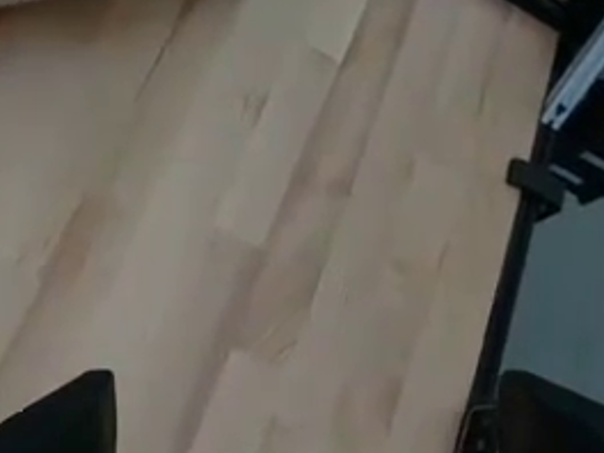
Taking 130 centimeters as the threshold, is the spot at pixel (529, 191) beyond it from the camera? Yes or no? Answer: no
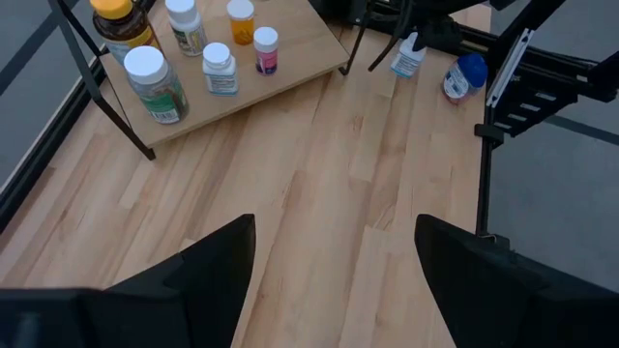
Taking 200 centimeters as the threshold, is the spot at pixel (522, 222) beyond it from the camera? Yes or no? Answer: no
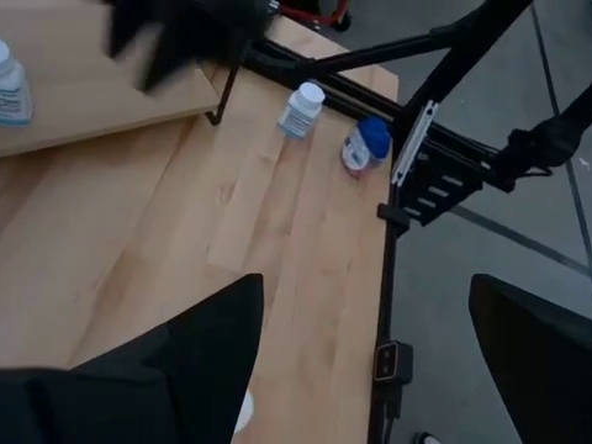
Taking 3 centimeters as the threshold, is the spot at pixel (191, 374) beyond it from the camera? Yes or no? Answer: yes
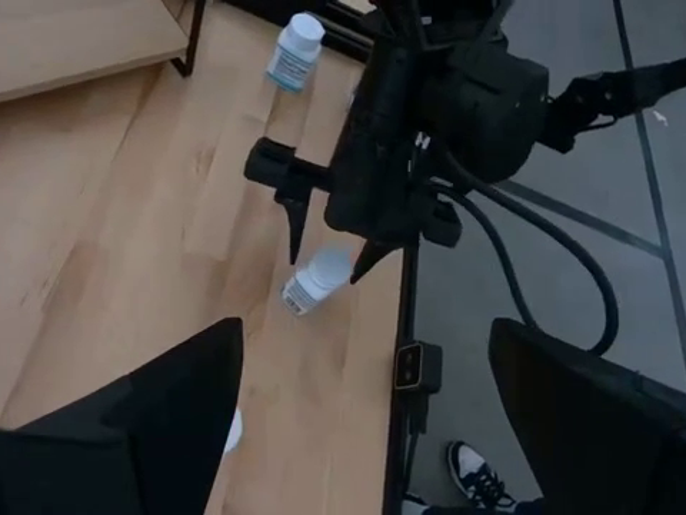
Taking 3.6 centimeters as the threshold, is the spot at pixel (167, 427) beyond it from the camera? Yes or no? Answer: yes
